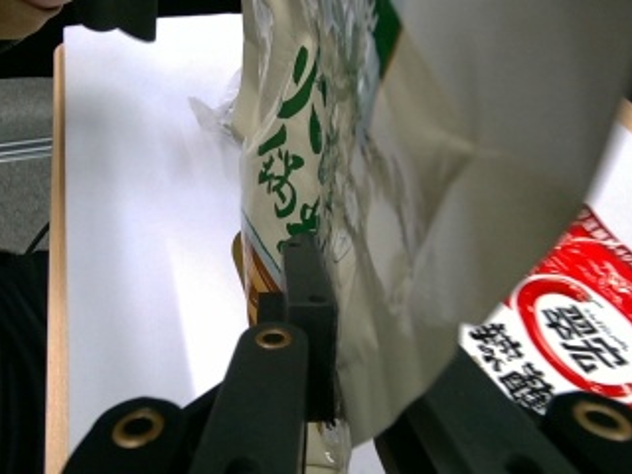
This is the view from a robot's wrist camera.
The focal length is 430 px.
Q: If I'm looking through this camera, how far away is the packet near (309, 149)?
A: 111 millimeters.
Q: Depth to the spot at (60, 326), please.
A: 246 millimeters.
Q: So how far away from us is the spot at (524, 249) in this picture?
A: 48 millimeters.
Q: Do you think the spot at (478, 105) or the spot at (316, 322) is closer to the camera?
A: The spot at (478, 105).
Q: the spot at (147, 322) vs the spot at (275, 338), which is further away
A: The spot at (147, 322).
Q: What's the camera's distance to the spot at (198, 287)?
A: 272 millimeters.
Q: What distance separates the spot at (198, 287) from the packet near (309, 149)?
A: 185 millimeters.
